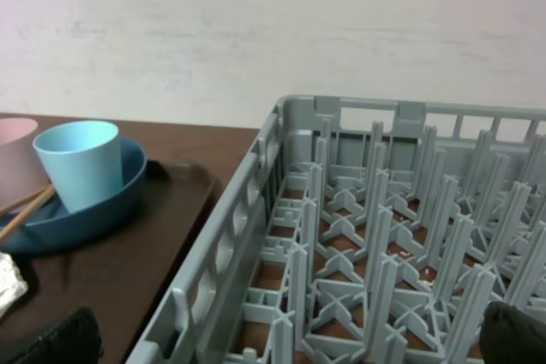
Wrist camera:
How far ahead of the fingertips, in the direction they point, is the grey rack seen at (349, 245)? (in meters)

Still 0.246 m.

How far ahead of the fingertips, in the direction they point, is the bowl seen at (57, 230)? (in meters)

Still 0.223 m.

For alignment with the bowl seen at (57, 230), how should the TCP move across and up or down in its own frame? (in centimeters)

In the gripper frame, pointing the fingers straight at the bowl seen at (57, 230) calls for a shift of 19.7 cm left and 9.6 cm down.

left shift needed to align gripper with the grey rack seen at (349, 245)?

no

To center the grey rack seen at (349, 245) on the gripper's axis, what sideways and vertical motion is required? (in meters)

The gripper should go 0.064 m right and 0.125 m down.

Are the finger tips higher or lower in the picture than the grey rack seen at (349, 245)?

In the picture, the finger tips appear lower than the grey rack seen at (349, 245).

